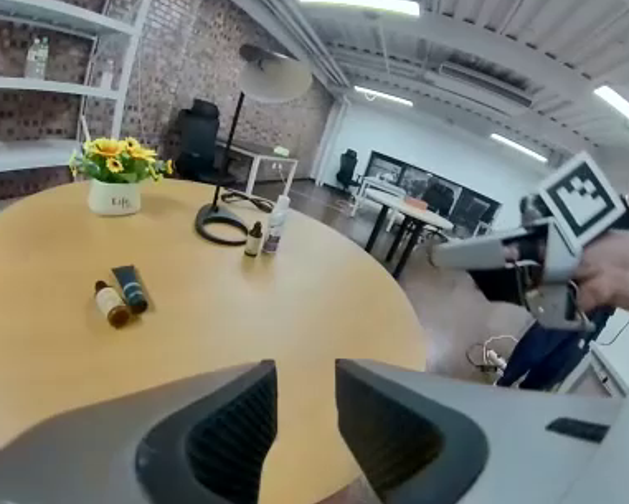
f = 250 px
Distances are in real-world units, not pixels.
I'd like to know the distance between point (304, 194) and point (487, 75). A rough figure will do.
13 feet
Camera-to-point (474, 197) range? A rough figure will do.
17 feet
distance camera point (304, 194)
A rough figure will do.
16 feet
Measured from the camera, is point (373, 410) farther than point (227, 346)?
no
